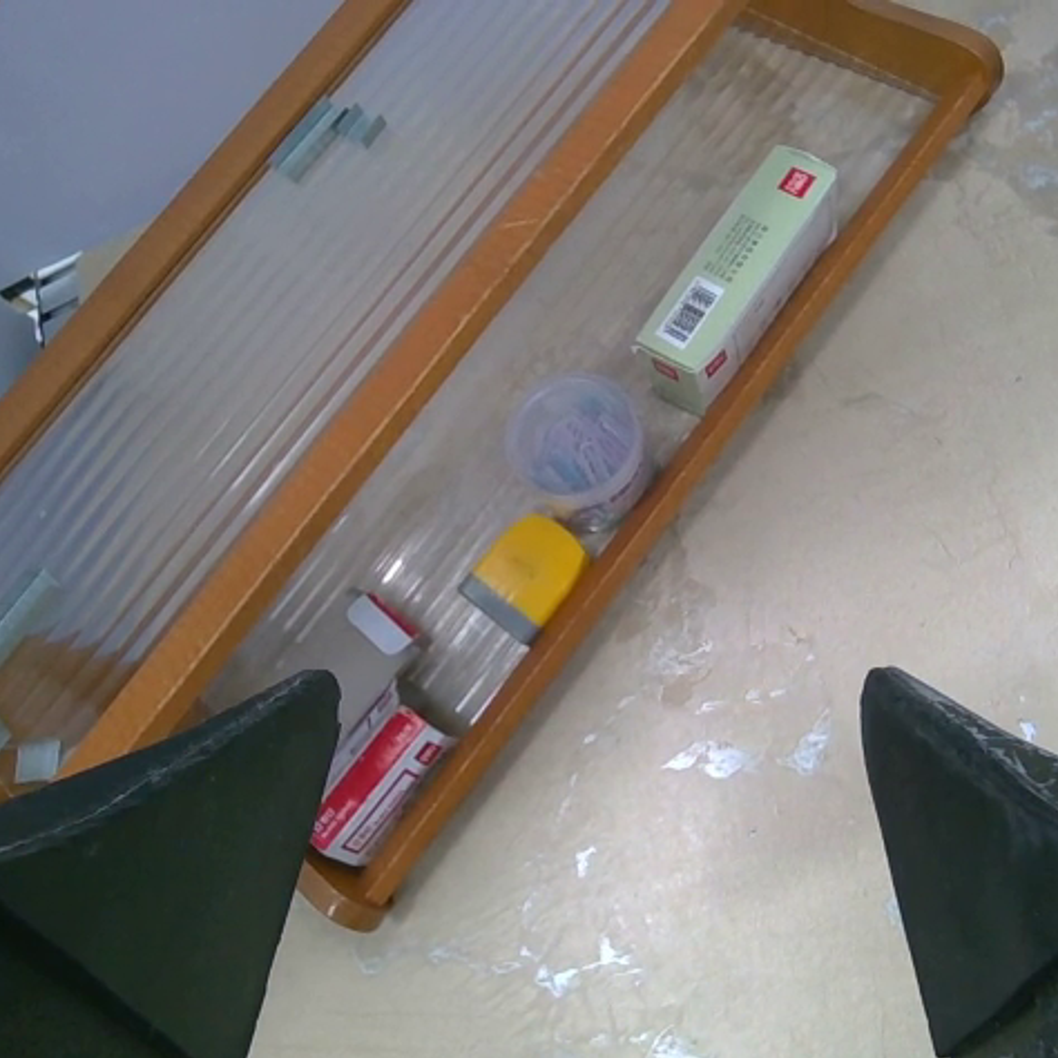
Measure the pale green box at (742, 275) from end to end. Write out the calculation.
Physical size ≈ 12.4 cm
Edges: (657, 392), (825, 164)
Apparent size = √((825 - 657)² + (392 - 164)²) = 283 px
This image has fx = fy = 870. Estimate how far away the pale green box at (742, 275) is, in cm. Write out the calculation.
Distance from the camera = focal length × physical size / apparent size = 870 × 12.4 / 283 = 38.1 cm
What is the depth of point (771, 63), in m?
0.476
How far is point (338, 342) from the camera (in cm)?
29.5
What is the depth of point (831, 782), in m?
0.361
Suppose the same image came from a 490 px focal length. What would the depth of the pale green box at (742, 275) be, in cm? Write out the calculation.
Distance from the camera = focal length × physical size / apparent size = 490 × 12.4 / 283 = 21.5 cm
